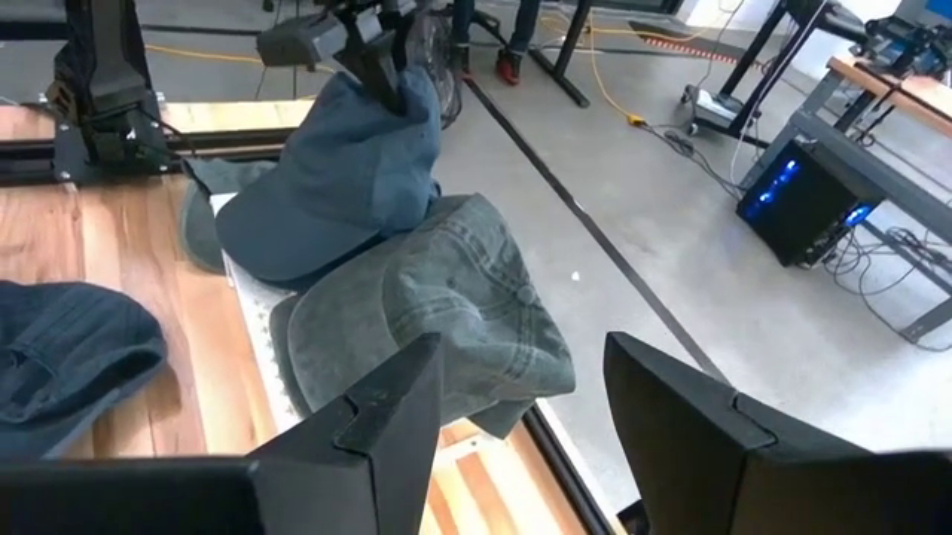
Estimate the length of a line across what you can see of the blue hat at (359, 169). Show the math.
Physical span ≈ 22.3 cm
Opposite edges: (266, 280), (432, 83)
Span in the image = sqrt((432 - 266)^2 + (280 - 83)^2) = 258 px
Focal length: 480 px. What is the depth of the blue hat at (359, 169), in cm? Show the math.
Depth = focal length * physical span / span in the image = 480 * 22.3 / 258 = 41.5 cm
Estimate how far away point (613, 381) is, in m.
0.10
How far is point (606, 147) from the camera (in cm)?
291.5
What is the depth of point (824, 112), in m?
2.86
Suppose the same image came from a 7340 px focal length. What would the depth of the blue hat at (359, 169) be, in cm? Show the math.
Depth = focal length * physical span / span in the image = 7340 * 22.3 / 258 = 634.4 cm
